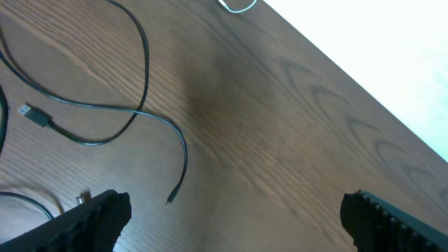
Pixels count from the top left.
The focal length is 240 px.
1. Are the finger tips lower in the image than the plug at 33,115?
Yes.
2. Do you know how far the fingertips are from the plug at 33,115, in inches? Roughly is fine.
It's 15 inches.
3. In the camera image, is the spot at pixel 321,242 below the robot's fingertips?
Yes.
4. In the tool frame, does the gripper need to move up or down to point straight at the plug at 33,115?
Move the gripper down.
